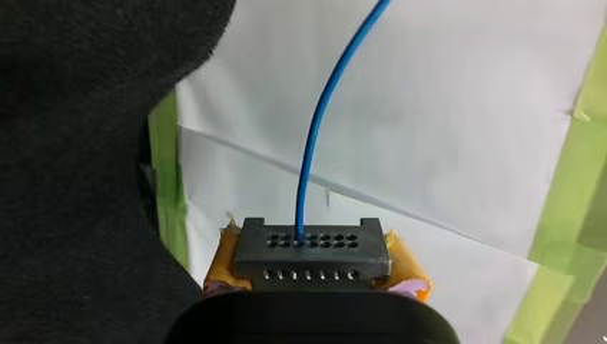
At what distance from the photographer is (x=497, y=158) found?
331 mm

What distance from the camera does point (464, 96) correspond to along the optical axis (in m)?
0.328

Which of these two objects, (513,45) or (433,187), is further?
(433,187)

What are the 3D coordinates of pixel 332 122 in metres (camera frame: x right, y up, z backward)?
(0.025, 0.056, -0.391)

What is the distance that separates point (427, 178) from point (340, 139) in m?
0.085

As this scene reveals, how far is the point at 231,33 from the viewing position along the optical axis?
41.4 centimetres

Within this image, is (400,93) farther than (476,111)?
Yes

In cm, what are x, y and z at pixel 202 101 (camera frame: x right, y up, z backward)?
(-10.9, 8.8, -45.9)

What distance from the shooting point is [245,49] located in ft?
1.350

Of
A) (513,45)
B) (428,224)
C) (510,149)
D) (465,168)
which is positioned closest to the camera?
(513,45)

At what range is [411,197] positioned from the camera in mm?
378

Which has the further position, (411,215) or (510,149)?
(411,215)

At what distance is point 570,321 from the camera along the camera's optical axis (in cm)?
34.8

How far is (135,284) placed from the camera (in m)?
0.509

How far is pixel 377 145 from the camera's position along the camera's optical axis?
377mm

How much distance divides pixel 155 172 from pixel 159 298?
0.506 ft

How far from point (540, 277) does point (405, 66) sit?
7.87 inches

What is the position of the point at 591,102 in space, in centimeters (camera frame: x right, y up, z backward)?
(19.3, 5.5, -29.0)

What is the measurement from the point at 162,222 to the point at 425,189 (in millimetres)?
350

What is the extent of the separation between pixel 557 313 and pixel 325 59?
0.283 meters

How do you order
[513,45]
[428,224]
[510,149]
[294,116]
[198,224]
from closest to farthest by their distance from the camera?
[513,45] → [510,149] → [428,224] → [294,116] → [198,224]

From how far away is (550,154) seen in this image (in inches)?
12.32

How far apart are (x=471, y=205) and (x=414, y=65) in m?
0.123
